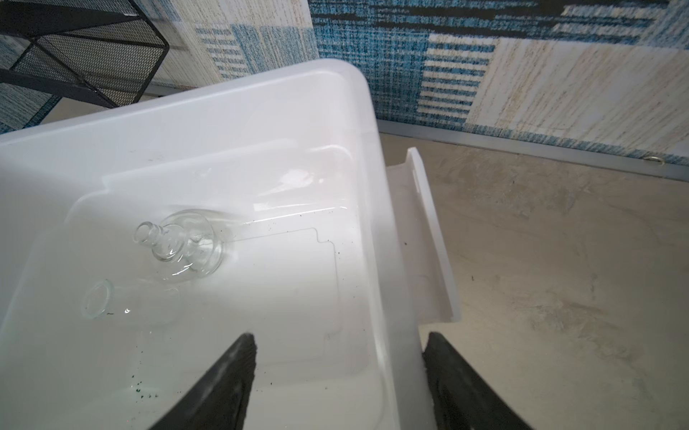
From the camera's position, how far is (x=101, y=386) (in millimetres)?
242

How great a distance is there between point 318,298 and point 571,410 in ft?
0.801

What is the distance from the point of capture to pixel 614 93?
25.4 centimetres

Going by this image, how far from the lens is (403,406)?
8.1 cm

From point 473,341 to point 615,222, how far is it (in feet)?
0.653

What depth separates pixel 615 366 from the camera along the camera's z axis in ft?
0.712

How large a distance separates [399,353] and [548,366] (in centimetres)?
23.5

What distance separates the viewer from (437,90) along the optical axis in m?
0.318

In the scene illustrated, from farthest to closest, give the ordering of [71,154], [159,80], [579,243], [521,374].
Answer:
[159,80] > [579,243] > [521,374] > [71,154]

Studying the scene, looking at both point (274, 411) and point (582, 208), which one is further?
point (582, 208)

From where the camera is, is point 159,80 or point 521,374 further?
point 159,80

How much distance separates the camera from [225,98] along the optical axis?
17.6cm

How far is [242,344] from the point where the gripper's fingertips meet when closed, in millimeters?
36

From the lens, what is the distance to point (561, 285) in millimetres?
247

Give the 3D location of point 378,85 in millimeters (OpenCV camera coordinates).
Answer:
(53, -166, 341)

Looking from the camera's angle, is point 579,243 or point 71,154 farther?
point 579,243

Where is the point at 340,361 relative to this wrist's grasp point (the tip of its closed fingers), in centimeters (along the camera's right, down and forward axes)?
(0.0, 9.3, 15.4)

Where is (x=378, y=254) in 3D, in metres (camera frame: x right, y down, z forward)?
(0.016, 0.017, 0.106)

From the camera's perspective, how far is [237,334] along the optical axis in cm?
27.1

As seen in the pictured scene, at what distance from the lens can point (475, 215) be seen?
0.286m

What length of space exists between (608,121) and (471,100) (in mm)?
148

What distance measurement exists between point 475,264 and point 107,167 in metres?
0.374

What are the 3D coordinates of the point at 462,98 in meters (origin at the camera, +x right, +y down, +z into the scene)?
(0.158, -0.139, 0.316)

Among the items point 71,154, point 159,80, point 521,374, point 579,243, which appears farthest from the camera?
point 159,80

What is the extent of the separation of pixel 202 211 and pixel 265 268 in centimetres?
9.7

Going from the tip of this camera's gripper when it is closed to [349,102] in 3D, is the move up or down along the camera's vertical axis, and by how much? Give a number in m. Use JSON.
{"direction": "up", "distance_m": 0.119}

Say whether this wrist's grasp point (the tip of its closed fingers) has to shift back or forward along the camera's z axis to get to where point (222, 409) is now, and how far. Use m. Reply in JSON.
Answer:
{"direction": "back", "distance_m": 0.024}
